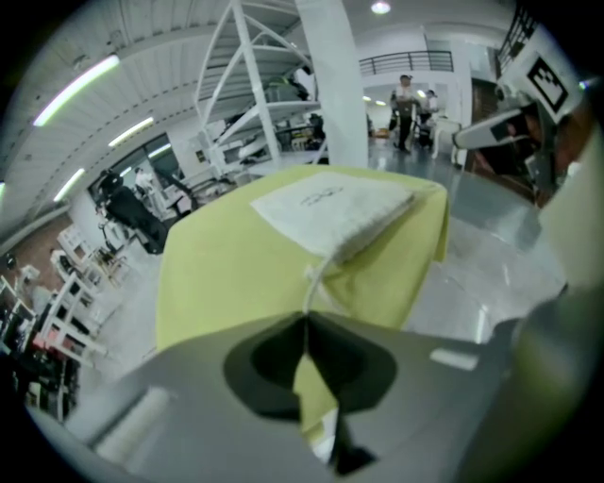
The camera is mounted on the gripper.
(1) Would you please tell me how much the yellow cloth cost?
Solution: Sorry, the photo can't show that.
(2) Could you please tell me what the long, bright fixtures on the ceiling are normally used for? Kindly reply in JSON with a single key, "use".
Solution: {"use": "lighting the room"}
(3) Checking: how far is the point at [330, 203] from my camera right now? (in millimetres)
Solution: Its depth is about 243 mm.
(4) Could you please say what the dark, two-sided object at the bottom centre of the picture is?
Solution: The gripper's jaws
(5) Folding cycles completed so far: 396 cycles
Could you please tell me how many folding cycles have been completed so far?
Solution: 396 cycles
